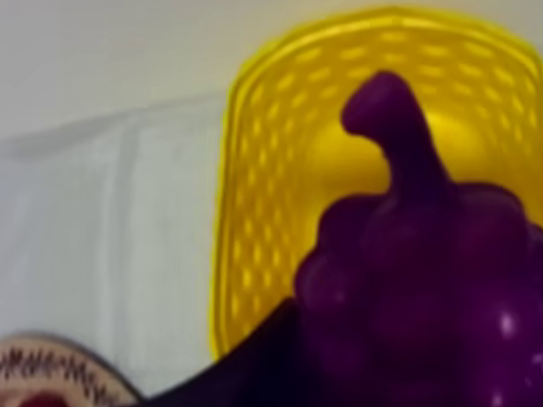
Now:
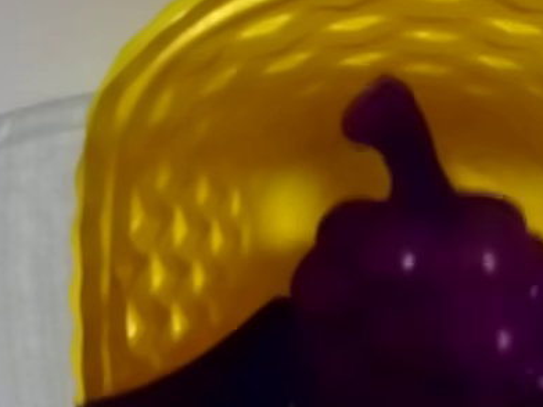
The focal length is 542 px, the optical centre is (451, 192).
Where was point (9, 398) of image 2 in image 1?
[131, 294]
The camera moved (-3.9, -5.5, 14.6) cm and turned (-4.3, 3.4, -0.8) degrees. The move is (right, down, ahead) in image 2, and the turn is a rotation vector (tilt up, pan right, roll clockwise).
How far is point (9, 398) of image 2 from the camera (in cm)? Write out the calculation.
In image 1: (131, 294)
Lens distortion: too large to triangulate
Depth ≈ 18.3 cm
